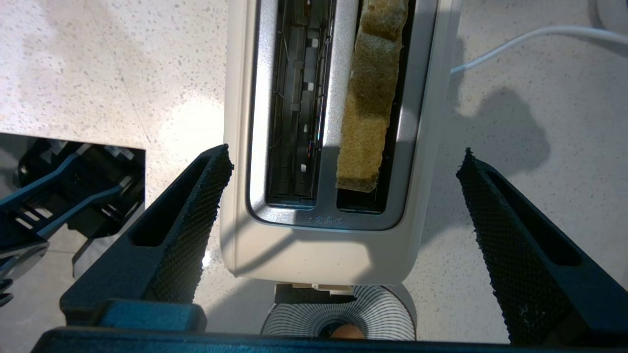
Question: Of the spot at pixel (283, 214) and the spot at pixel (129, 135), which sits deeper in the scene? Reply in plain English.
Answer: The spot at pixel (129, 135) is further.

Question: Of the spot at pixel (363, 119) and the spot at pixel (234, 229), which sits deeper in the scene? Reply in plain English.
Answer: The spot at pixel (234, 229) is further.

Question: the depth at the spot at pixel (261, 293)? Reply in plain English.
Answer: About 0.359 m.

Question: Distance of the spot at pixel (283, 214) relative to the spot at pixel (129, 135)? Reply in plain English.
Answer: It's about 0.247 m.

Question: Tell me the distance between the camera and the spot at pixel (596, 238). Reply in plain English.
Answer: Estimated at 0.390 m.

Question: Estimate, in the real 3D scene, the distance from the spot at pixel (596, 238) to the spot at pixel (538, 66). Reply in plain English.
Answer: Just about 0.226 m.

Question: The spot at pixel (538, 66) is how far from the camera? Reply in plain English.
Answer: It's roughly 0.348 m from the lens.

